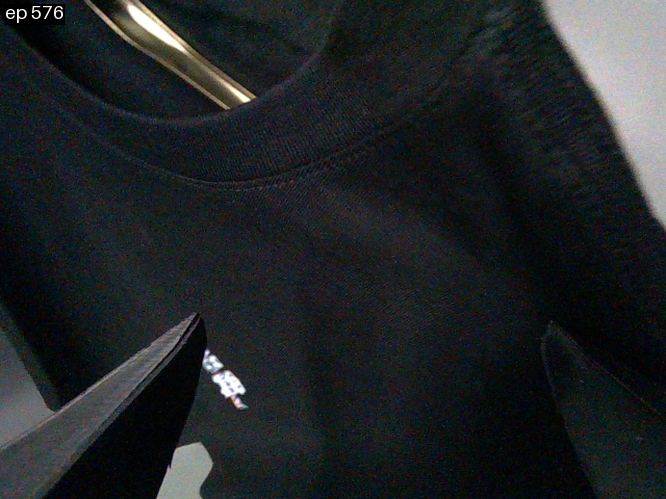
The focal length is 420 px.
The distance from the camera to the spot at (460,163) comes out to 9cm.
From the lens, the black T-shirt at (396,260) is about 11cm away.
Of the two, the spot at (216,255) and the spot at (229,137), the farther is the spot at (216,255).
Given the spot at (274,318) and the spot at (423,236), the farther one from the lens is the spot at (274,318).
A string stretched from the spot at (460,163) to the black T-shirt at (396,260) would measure 3cm.
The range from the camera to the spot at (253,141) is 11cm.
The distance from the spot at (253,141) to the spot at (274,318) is 7cm.
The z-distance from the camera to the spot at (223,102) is 12cm.
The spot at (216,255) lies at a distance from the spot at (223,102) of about 5cm.
